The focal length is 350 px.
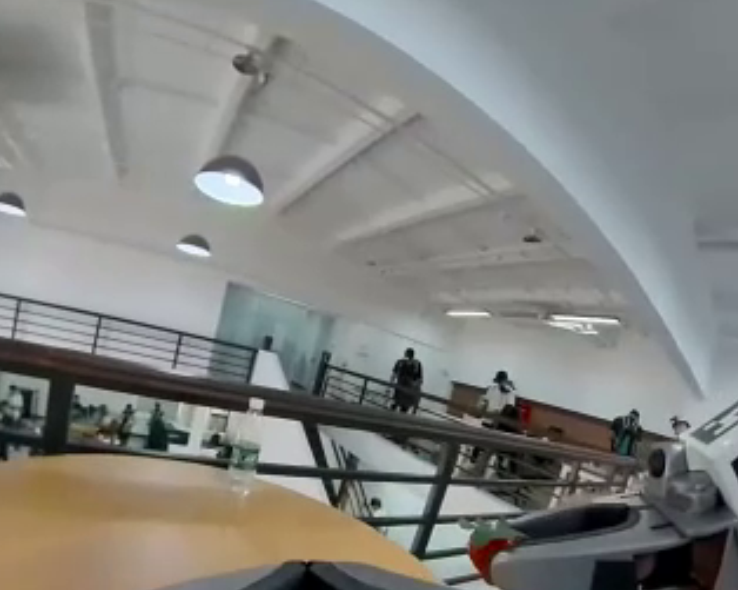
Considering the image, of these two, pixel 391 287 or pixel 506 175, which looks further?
pixel 391 287

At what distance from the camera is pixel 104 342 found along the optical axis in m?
4.90

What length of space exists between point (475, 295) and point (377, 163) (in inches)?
143.18

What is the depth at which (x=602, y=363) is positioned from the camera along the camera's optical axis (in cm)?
597.9

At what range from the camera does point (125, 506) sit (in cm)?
46.9

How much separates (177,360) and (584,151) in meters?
6.08

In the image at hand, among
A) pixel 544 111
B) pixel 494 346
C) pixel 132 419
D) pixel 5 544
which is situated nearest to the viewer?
pixel 5 544

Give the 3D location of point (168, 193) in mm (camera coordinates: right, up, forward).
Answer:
(-3393, 1921, 5677)

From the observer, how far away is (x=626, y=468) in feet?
8.77

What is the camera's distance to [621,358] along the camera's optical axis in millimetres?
5810

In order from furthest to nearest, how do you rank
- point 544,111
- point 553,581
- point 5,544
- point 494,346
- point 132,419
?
1. point 494,346
2. point 132,419
3. point 544,111
4. point 5,544
5. point 553,581

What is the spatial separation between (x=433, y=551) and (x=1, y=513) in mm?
1553

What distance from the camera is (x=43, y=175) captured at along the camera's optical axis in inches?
178.68

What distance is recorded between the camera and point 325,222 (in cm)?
674.4

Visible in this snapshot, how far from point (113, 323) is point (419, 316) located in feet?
19.95

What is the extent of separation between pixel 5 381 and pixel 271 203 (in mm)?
5467

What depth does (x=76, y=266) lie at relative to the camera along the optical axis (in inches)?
189.45

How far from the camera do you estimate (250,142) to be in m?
4.66

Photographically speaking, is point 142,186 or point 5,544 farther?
point 142,186

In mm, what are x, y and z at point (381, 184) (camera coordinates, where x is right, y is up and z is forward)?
(205, 1612, 5308)

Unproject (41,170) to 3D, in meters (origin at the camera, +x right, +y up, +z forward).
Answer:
(-5.248, 2.466, 4.508)

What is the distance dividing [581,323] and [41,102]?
28.580 feet

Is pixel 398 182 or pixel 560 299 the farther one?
pixel 560 299
